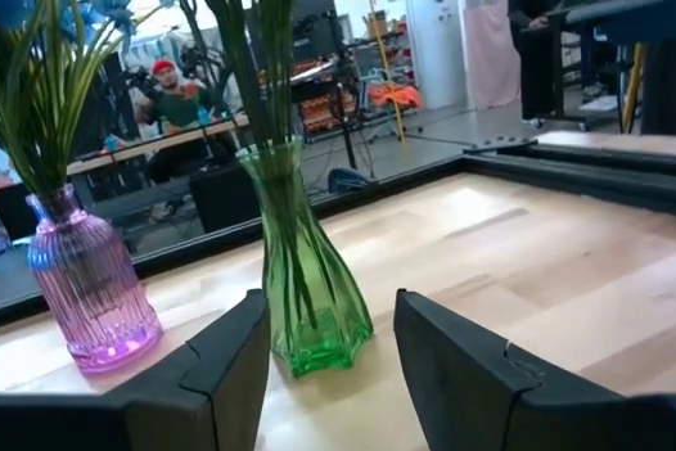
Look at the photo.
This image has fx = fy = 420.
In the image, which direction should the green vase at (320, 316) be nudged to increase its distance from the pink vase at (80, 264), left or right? Right.
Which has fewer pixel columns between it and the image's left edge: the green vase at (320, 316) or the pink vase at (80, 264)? The pink vase.
